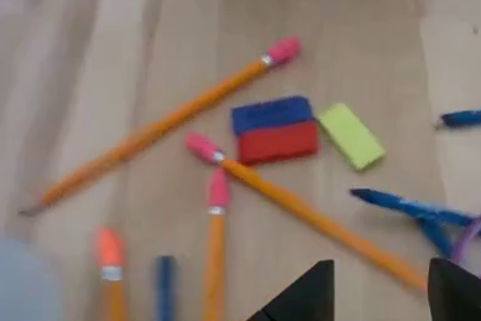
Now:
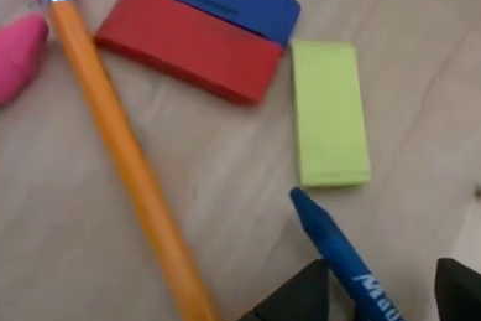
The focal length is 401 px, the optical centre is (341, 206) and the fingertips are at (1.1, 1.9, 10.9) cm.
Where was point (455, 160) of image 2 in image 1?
[417, 120]
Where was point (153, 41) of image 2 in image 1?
[264, 150]
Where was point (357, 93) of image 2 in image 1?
[357, 119]
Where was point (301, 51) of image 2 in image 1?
[323, 118]
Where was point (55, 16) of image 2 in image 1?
[224, 166]
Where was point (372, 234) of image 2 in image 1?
[400, 174]
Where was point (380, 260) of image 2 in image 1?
[409, 183]
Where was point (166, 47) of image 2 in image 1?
[270, 149]
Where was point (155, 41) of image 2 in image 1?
[265, 150]
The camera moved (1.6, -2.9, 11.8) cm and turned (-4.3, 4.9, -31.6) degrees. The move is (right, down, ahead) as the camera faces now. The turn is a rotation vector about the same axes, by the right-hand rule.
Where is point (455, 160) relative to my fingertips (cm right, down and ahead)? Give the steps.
Match in image 1: (417, 120)
Lens distortion: small
Corrected for the turn = (417, 120) rotated by (4.3, -4.9, 31.6) degrees = (426, 135)
Disparity in x = 426 - 455 = -29 px
Pixels from centre = 426 - 341 = 85 px
Depth = (focal length · move right - pixels from centre · move ahead) / disparity = (401 · 1.6 - 85 · 11.8) / (-29) = (641.6 - 1003) / (-29) = -361.4 / (-29) = 12.5 cm
Right of the camera = (x - centre x) · depth / focal length = (455 - 341) · 12.5 / 401 = 3.6 cm
Down from the camera = (y - centre y) · depth / focal length = (160 - 206) · 12.5 / 401 = -1.4 cm
Offset = (right, down, depth) - fingertips = (3.6, -1.4, 12.5) - (1.1, 1.9, 10.9) = (2.5, -3.3, 1.6) cm
Between the fingers? no
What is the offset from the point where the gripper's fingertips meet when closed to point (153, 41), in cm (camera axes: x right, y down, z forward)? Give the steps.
Match in image 1: (264, 150)
Lens distortion: small
Corrected for the turn = (264, 150) rotated by (4.3, -4.9, 31.6) degrees = (279, 76)
Disparity in x = 279 - 153 = 126 px
Pixels from centre = 279 - 341 = -62 px
Depth = (focal length · move right - pixels from centre · move ahead) / disparity = (401 · 1.6 - (-62) · 11.8) / 126 = (641.6 - (-731.6)) / 126 = 1373.2 / 126 = 10.9 cm
Right of the camera = (x - centre x) · depth / focal length = (153 - 341) · 10.9 / 401 = -5.1 cm
Down from the camera = (y - centre y) · depth / focal length = (41 - 206) · 10.9 / 401 = -4.5 cm
Offset = (right, down, depth) - fingertips = (-5.1, -4.5, 10.9) - (1.1, 1.9, 10.9) = (-6.2, -6.4, 0.0) cm
Between the fingers? no
